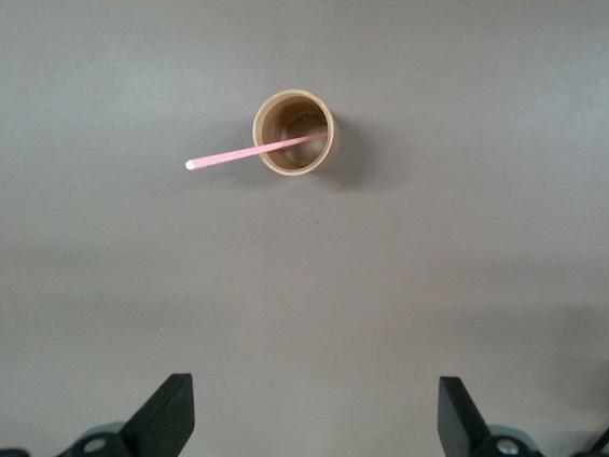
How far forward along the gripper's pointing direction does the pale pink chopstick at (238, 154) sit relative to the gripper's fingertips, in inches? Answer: 9.1
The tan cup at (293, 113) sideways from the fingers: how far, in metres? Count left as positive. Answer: 0.048
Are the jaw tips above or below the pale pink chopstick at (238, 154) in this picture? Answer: below
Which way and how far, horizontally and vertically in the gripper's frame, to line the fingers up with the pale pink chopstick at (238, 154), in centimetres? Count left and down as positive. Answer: 8.6, -10.7
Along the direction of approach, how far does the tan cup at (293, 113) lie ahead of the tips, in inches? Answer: 13.2
